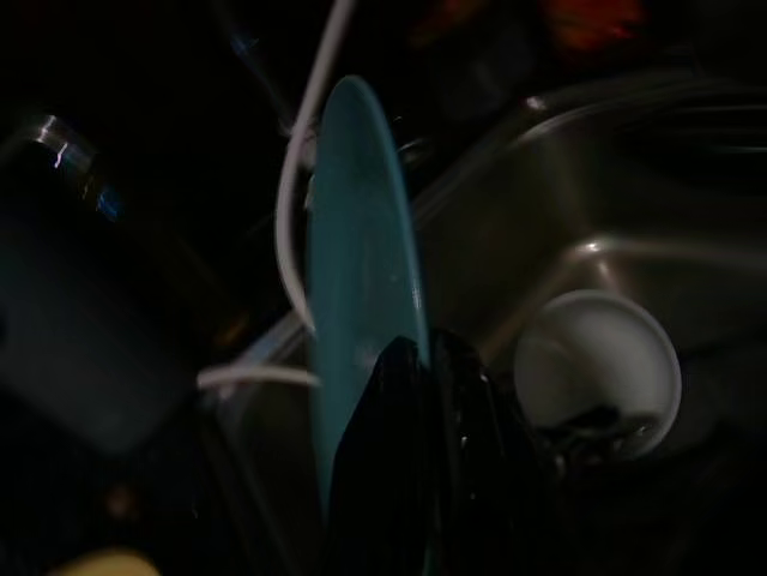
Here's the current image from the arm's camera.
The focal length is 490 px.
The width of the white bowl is 14.7 centimeters.
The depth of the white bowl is 45.7 centimeters.
